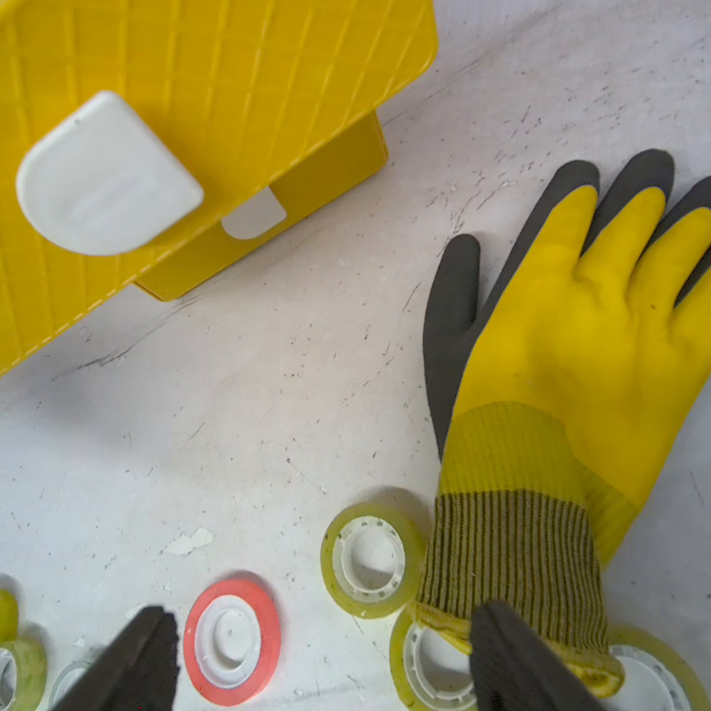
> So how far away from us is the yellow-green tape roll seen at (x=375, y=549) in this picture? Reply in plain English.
Roughly 23.7 cm.
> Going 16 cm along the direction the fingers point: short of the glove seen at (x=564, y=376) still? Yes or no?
No.
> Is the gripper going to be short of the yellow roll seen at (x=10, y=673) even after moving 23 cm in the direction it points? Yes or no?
No.
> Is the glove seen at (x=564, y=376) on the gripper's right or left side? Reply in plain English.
It's right for the glove seen at (x=564, y=376).
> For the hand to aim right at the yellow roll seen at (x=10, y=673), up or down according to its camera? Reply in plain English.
Camera frame says down.
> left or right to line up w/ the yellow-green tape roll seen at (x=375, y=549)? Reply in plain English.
Going by the photo, right.
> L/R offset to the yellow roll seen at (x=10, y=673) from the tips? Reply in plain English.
Estimate: 19.6 cm to the left.
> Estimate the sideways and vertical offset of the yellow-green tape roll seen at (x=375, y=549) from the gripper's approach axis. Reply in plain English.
Move the gripper 2.7 cm to the right and 9.8 cm down.
